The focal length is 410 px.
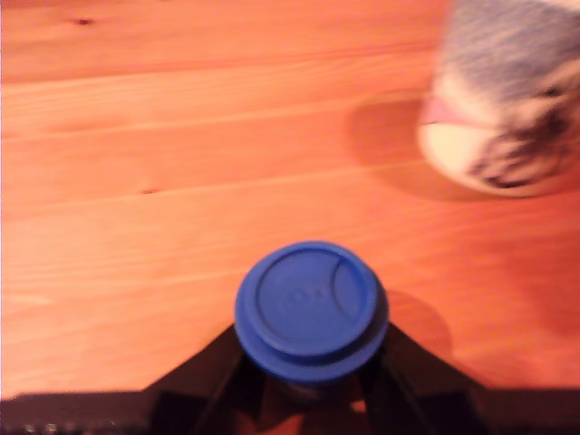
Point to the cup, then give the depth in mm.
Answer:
[507,109], 148 mm

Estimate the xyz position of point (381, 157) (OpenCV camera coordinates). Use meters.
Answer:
(0.042, -0.030, 0.193)

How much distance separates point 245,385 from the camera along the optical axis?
95mm

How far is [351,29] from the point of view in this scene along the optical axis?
27.3 cm

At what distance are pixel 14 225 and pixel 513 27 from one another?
0.633 ft

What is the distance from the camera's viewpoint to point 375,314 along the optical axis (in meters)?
0.095

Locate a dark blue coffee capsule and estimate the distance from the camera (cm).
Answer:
(306, 306), 9.4 cm

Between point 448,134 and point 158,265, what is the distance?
130 millimetres

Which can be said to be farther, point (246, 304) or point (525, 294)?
point (525, 294)

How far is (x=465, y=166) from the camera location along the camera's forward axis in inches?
6.93

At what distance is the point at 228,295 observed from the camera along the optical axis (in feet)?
0.475

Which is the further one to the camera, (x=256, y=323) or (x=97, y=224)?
(x=97, y=224)

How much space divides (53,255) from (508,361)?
16.4 cm

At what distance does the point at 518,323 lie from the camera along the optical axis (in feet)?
0.464

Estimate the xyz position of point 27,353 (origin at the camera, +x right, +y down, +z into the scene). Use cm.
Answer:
(-8.4, 4.2, 13.0)

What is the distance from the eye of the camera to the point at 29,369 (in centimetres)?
12.7

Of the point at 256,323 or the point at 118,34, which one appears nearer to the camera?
the point at 256,323

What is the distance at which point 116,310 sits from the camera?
140 mm

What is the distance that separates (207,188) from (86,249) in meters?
0.053
